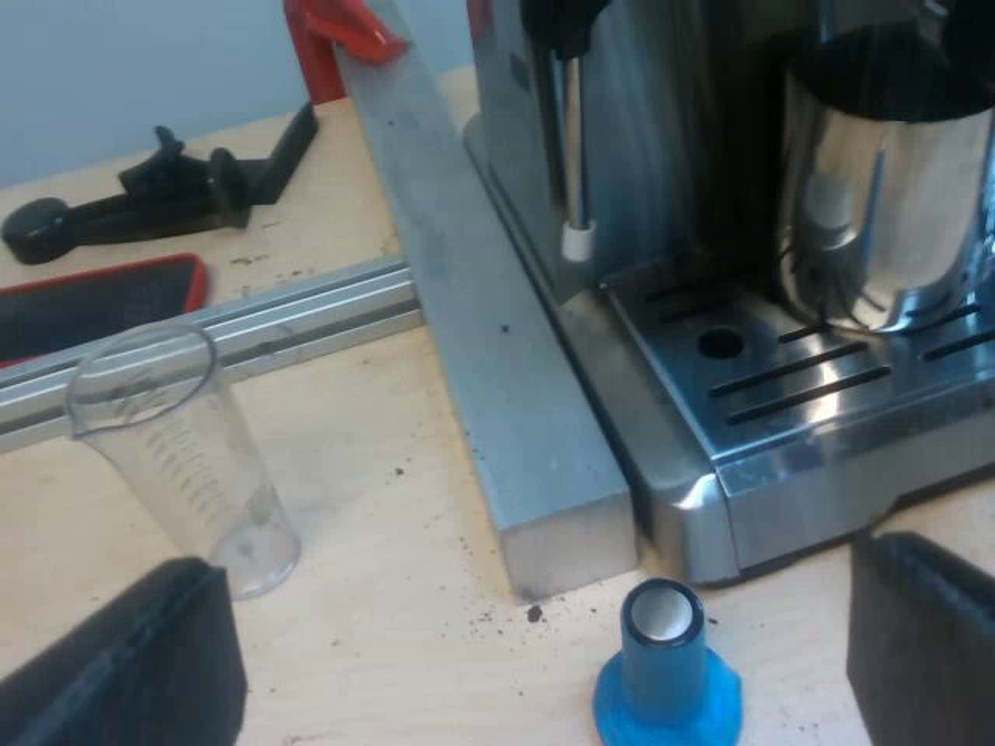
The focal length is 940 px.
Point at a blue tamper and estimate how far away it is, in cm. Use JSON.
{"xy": [669, 676], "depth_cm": 28.9}
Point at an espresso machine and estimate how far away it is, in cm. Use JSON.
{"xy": [622, 126], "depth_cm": 36.9}
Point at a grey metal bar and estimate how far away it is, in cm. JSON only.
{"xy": [481, 341], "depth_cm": 41.3}
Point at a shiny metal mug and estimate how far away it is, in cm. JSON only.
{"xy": [886, 179], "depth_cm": 32.6}
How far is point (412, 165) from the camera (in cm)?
52.4
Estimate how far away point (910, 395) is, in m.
0.347
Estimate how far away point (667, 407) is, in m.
0.363
